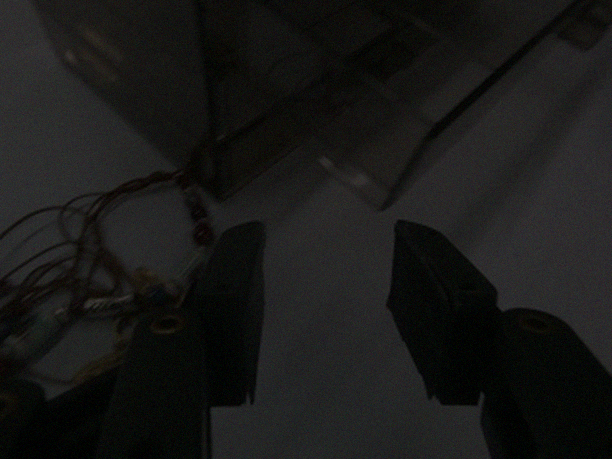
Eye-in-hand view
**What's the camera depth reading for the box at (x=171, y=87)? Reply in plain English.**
The camera is 5.7 in from the box at (x=171, y=87).

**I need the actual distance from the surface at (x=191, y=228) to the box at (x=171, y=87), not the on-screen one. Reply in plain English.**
Estimated: 2.4 in.

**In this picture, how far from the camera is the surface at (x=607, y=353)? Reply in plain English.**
6.9 in, roughly.

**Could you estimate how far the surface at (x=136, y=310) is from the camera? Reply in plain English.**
The surface at (x=136, y=310) sits about 6.0 in away.

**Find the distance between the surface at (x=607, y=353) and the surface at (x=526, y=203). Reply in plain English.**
I get 2.9 in.

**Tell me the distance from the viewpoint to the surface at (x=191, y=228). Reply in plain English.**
The camera is 7.0 in from the surface at (x=191, y=228).

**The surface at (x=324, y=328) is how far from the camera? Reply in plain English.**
Looks like 6.5 in.

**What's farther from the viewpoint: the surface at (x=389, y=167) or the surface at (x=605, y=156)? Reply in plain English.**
The surface at (x=605, y=156) is the farther one.

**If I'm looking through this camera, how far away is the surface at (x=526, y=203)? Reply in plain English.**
Close to 8.3 in.

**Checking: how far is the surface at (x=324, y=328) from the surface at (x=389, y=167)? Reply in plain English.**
About 3.3 in apart.

